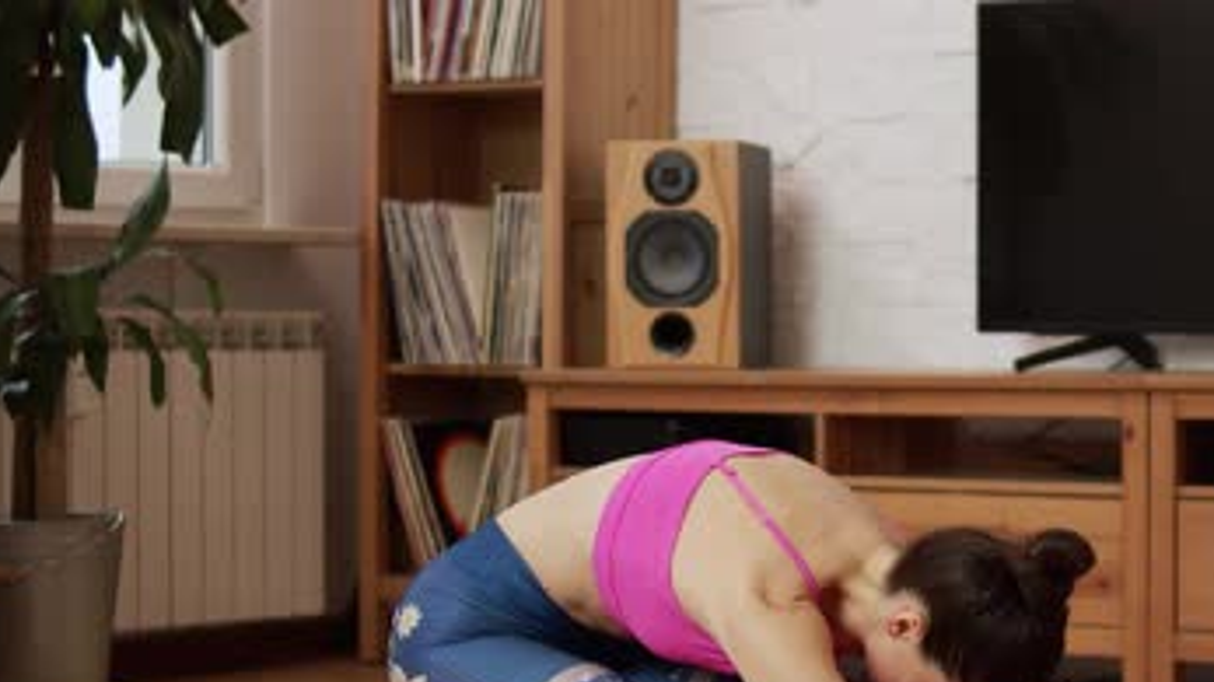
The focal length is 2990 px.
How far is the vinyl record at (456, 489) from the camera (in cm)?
561.7
